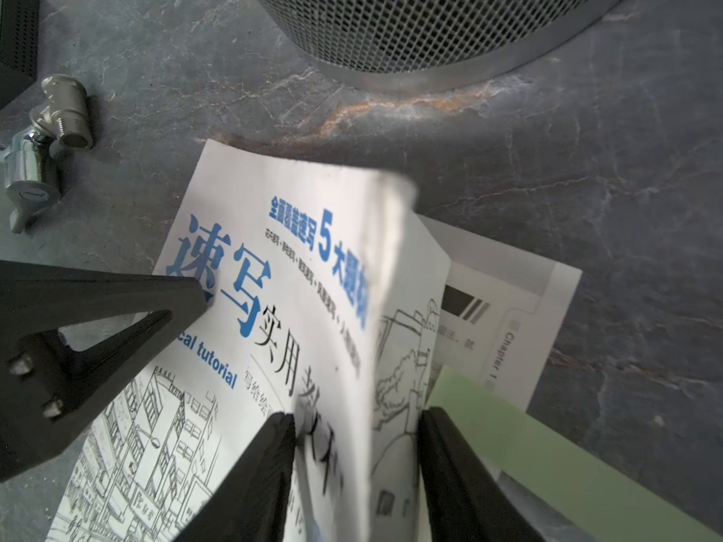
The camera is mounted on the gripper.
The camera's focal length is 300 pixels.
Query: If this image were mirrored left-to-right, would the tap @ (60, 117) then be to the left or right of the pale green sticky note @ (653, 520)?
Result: Right.
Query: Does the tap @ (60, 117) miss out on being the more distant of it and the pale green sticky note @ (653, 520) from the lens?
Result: No.
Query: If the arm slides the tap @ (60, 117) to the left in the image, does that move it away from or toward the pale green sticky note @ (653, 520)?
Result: Away from.
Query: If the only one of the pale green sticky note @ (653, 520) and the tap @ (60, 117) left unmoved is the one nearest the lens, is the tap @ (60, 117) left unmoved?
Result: No.
